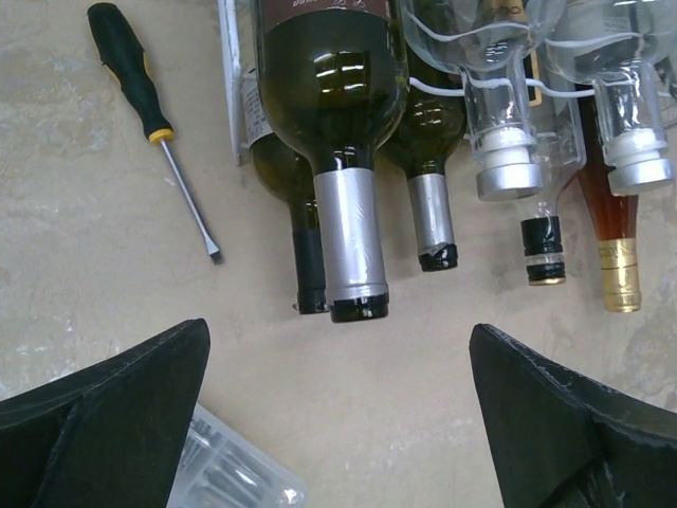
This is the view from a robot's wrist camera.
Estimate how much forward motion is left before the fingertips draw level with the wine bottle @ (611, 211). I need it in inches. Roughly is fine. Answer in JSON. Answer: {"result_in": 8}
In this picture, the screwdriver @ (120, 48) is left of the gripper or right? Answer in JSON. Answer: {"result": "left"}
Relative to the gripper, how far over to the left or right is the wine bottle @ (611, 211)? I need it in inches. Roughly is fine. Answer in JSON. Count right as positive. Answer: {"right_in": 9}
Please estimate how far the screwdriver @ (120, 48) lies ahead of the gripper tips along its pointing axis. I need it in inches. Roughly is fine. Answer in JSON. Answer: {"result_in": 9}
